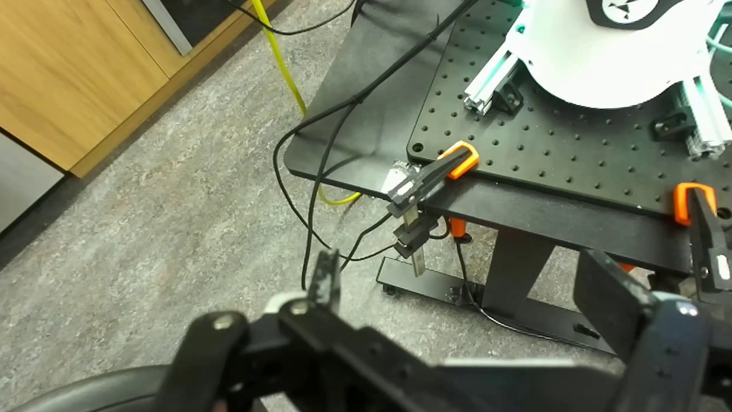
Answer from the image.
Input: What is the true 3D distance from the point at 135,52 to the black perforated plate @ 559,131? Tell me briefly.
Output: approx 162.0 centimetres
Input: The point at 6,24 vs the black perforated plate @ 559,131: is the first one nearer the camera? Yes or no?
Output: no
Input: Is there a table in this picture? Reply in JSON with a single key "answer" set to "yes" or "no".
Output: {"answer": "yes"}
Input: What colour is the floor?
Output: Mottled grey
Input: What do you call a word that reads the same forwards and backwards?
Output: A palindrome
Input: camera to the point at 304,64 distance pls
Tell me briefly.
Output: About 171.7 centimetres.
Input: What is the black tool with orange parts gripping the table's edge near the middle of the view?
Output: It is a clamp holding onto the edge of the table.
